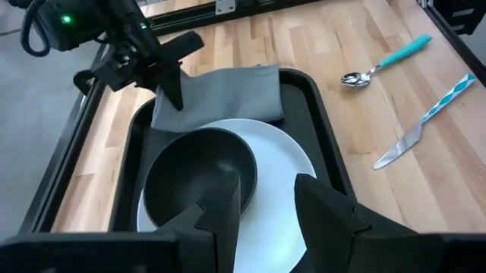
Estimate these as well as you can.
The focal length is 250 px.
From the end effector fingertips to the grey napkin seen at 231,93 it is 37 cm.
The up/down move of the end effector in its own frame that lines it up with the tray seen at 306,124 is 6 cm down.
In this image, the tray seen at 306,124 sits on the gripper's right.
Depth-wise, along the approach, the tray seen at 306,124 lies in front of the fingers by 30 cm.
